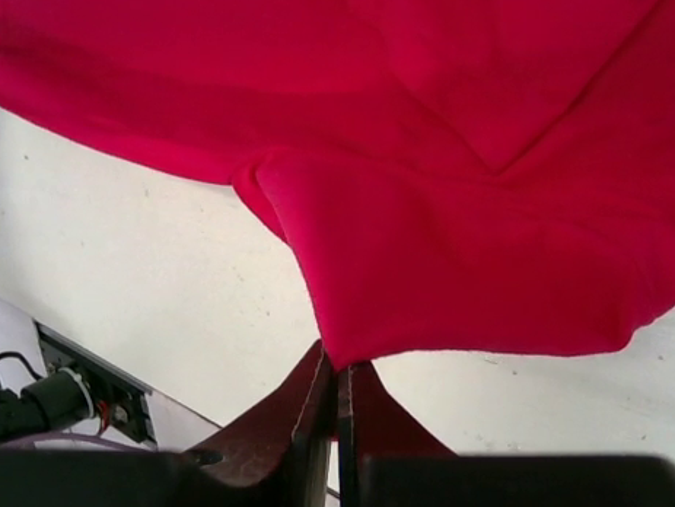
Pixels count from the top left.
What depth would a depth sensor at the camera report for point (349, 118), in inches? Leave out the unit.
12.1
Does point (585, 10) appear deeper in the image than point (96, 235)? Yes or no?
no
Range to point (492, 162), in inches? Leave out the unit.
10.3
camera to point (273, 123) distance pls
Report lengths in inches. Leave out the unit.
13.4
dist point (585, 10) to point (117, 226), in inches? Leave out the unit.
16.3
Which is nearest the camera out of point (61, 455) and point (117, 226)?
point (61, 455)
What distance is there between point (273, 123) and point (61, 455), in inches? Leave out the unit.
12.5
